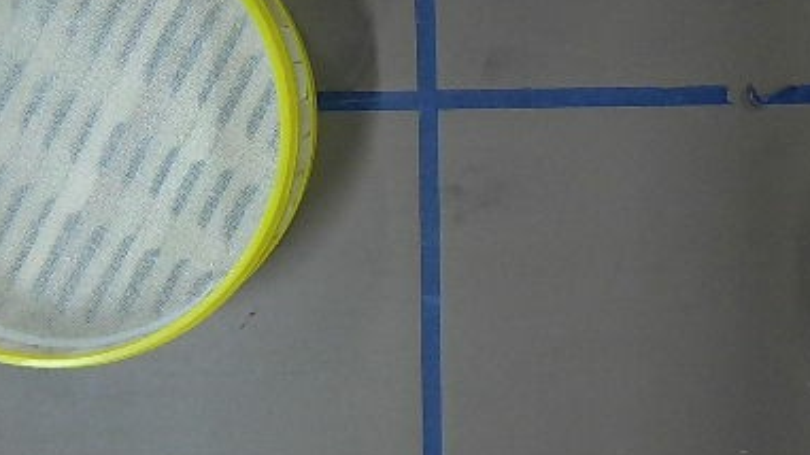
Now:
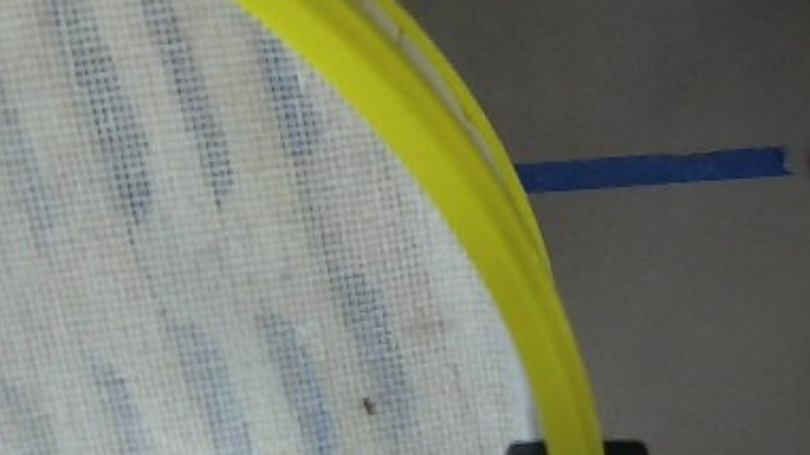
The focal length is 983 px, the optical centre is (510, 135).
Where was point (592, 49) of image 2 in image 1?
[609, 18]
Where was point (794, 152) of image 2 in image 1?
[732, 89]
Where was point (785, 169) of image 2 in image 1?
[727, 100]
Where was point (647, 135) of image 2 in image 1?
[642, 73]
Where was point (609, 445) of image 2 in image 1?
on the gripper
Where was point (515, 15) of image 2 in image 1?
out of view
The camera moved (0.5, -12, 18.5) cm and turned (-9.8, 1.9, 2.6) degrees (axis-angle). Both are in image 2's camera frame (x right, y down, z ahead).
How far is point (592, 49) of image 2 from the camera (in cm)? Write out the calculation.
Same point in image 1: (609, 18)
Lens distortion: small
With the camera's turn undone = (609, 18) rotated by (9.8, -1.9, -2.6) degrees = (570, -161)
Shift in y = -161 - 49 = -210 px
Pixels from centre = -161 - 135 = -296 px
Depth = (focal length * move down - pixels from centre * move ahead) / shift = (983 * (-12) - (-296) * 18.5) / (-210) = (-11796 - (-5476)) / (-210) = -6320 / (-210) = 30.1 cm
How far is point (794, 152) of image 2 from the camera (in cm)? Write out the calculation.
Same point in image 1: (732, 89)
Lens distortion: small
With the camera's turn undone = (732, 89) rotated by (9.8, -1.9, -2.6) degrees = (697, -91)
Shift in y = -91 - 152 = -243 px
Pixels from centre = -91 - 135 = -226 px
Depth = (focal length * move down - pixels from centre * move ahead) / shift = (983 * (-12) - (-226) * 18.5) / (-243) = (-11796 - (-4181)) / (-243) = -7615 / (-243) = 31.3 cm
